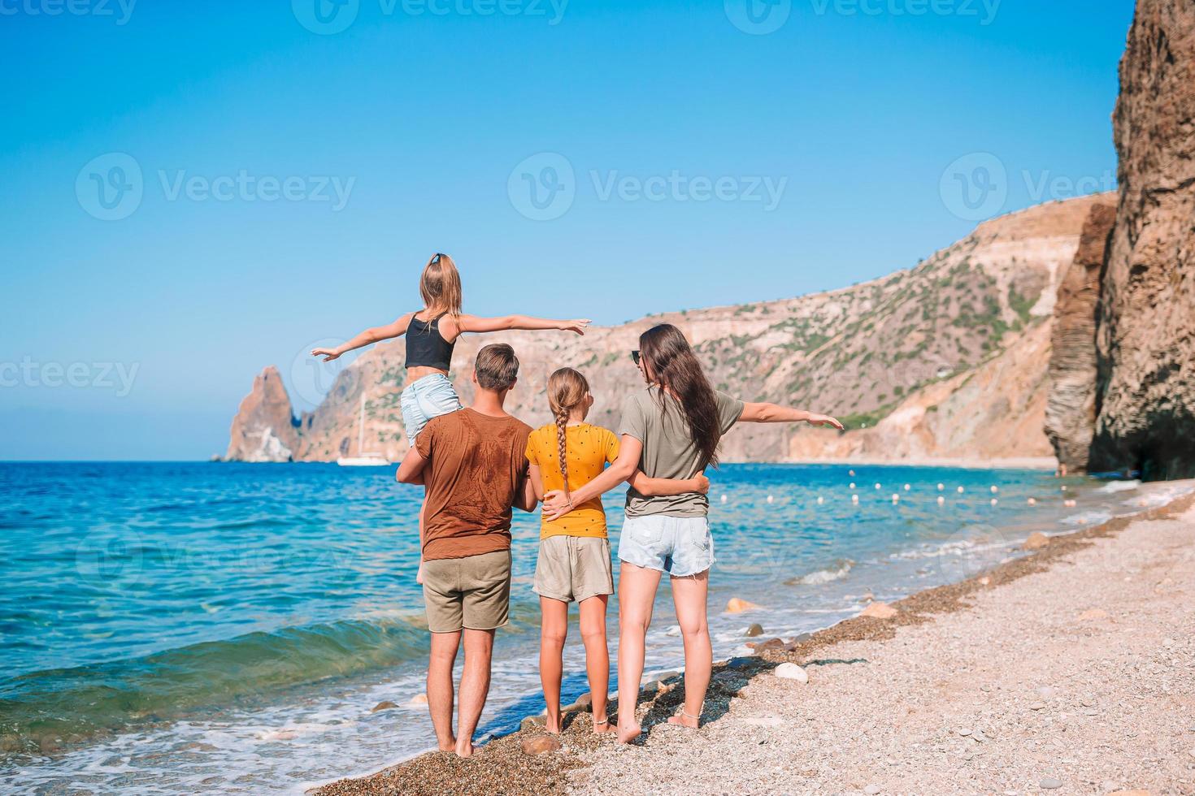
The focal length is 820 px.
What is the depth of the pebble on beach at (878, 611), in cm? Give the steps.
Edge pixels: (863, 609), (897, 613)
Physical size ≈ 35.6 cm
Size in pixels = √((897 - 863)² + (613 - 609)²) = 34 px
Depth = focal length · physical size / size in pixels = 820 · 35.6 / 34 = 858.6 cm
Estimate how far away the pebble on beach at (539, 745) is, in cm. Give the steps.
Edge pixels: (521, 748), (560, 743)
Physical size ≈ 22.6 cm
Size in pixels = √((560 - 521)² + (748 - 743)²) = 39 px
Depth = focal length · physical size / size in pixels = 820 · 22.6 / 39 = 475.2 cm
